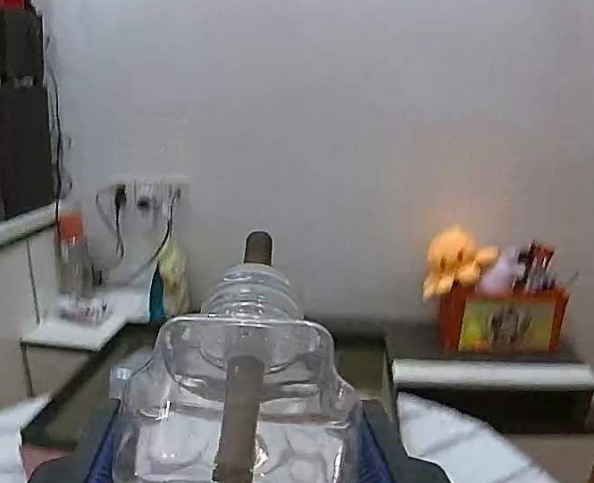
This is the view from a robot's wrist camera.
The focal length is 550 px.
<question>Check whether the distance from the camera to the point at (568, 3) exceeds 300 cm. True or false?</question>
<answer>False</answer>
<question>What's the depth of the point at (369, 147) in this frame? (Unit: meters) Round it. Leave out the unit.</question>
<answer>1.45</answer>
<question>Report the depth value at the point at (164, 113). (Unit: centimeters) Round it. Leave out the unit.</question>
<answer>148</answer>
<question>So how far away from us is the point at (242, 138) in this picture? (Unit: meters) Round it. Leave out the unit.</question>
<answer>1.47</answer>
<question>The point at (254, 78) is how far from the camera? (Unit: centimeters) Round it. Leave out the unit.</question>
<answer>143</answer>
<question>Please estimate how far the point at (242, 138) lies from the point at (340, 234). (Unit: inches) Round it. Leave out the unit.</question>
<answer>15</answer>
